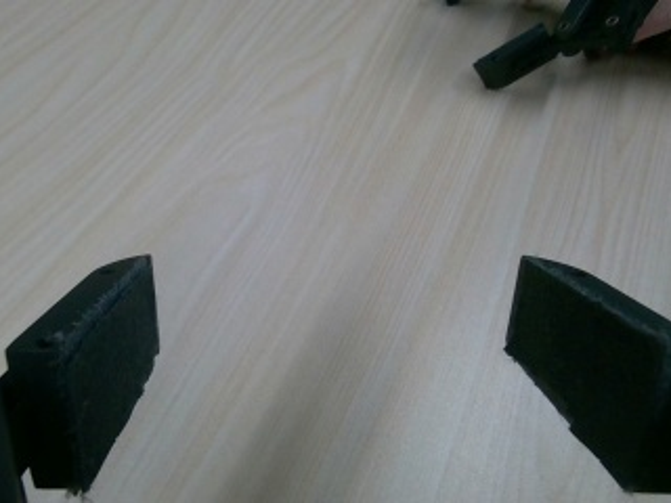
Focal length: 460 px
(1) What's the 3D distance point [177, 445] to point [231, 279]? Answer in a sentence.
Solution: Taking depth into account, point [177, 445] and point [231, 279] are 71 millimetres apart.
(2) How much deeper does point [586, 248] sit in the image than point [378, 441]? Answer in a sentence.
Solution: Seen from the camera, point [586, 248] lies further off than point [378, 441] by about 62 millimetres.
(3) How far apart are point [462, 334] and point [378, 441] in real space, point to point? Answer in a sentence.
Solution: The distance separating point [462, 334] and point [378, 441] is roughly 60 millimetres.
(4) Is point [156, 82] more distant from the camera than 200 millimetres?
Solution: Yes
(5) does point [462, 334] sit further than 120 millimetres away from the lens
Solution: Yes
